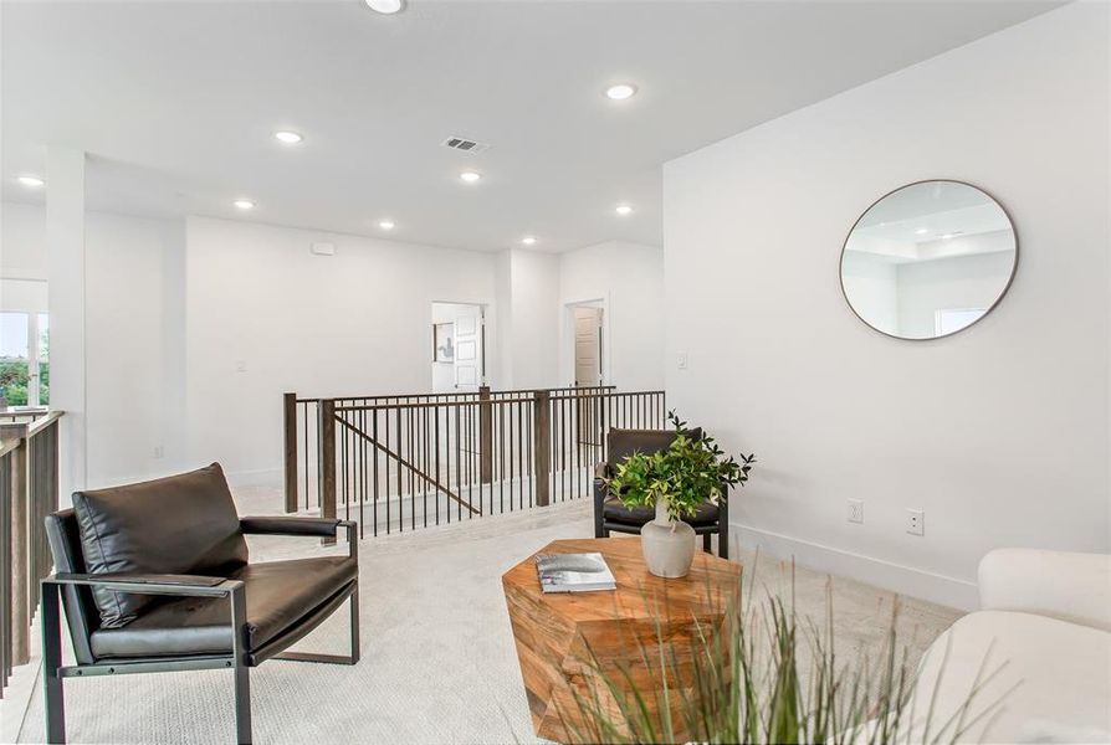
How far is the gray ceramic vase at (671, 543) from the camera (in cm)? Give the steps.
Endpoints: (662, 499), (662, 578)
Physical size ≈ 27.4 cm
Size in the image = 578 - 499 = 79 px
Focal length ≈ 580 px
Depth = focal length * physical size / size in the image = 580 * 27.4 / 79 = 201.2 cm
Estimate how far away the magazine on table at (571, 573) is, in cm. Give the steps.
Endpoints: (537, 574), (611, 570)
Physical size ≈ 25.6 cm
Size in the image = sqrt((611 - 537)^2 + (574 - 570)^2) = 74 px
Depth = focal length * physical size / size in the image = 580 * 25.6 / 74 = 200.6 cm
